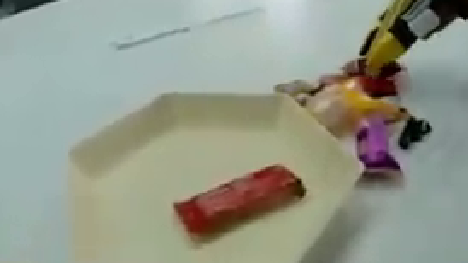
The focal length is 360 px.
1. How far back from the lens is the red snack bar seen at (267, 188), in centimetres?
24.6 centimetres
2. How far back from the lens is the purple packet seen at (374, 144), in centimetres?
28.5 centimetres
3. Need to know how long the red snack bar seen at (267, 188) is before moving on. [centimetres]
8.6 centimetres
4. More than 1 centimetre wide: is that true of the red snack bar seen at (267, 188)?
yes
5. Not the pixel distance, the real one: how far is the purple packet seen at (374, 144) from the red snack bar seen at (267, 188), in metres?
0.102 metres
